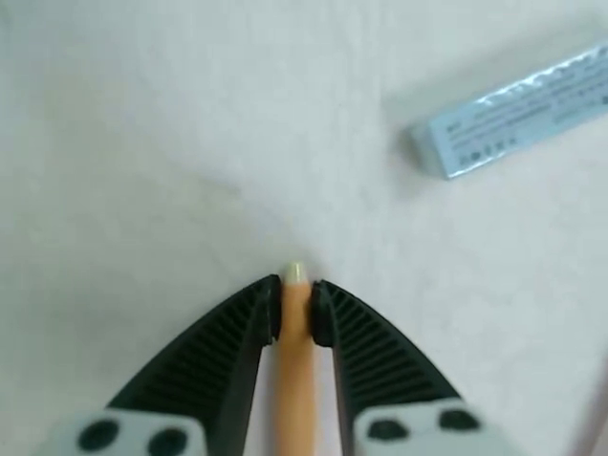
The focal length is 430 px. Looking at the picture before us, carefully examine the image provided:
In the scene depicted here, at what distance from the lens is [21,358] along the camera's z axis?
0.136 meters

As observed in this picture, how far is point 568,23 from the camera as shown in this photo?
0.120 metres

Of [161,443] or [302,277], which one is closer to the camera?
[161,443]

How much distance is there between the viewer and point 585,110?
0.112m

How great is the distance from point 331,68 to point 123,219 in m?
0.075

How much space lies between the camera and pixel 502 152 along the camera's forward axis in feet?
0.368

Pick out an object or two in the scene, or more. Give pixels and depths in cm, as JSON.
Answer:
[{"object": "yellow-orange pencil", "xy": [295, 361], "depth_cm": 13.1}]

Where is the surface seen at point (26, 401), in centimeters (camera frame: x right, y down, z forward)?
(-8.8, 5.5, 13.8)

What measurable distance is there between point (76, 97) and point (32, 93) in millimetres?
13

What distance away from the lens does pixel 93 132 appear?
0.415ft

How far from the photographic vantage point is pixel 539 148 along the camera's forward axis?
12.5cm

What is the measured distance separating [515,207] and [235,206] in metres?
0.084

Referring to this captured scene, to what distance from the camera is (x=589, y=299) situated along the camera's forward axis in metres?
0.131

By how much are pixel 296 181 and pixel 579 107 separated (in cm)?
7.8

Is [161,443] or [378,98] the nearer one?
[161,443]

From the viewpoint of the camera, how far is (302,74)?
0.405ft

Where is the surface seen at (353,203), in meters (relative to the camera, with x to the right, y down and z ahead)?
(0.015, -0.007, 0.128)
